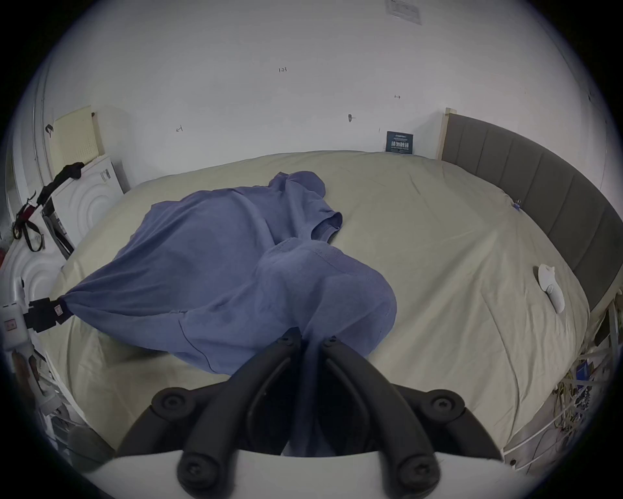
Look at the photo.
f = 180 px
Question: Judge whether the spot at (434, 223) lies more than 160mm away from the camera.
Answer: Yes

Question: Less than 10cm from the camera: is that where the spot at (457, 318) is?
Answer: No

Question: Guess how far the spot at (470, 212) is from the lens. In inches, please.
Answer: About 14.9in

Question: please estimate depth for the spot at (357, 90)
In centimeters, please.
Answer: About 70.3cm

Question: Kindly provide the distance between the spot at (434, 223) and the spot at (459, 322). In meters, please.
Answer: About 0.236m

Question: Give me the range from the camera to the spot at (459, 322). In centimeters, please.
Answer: About 19.0cm

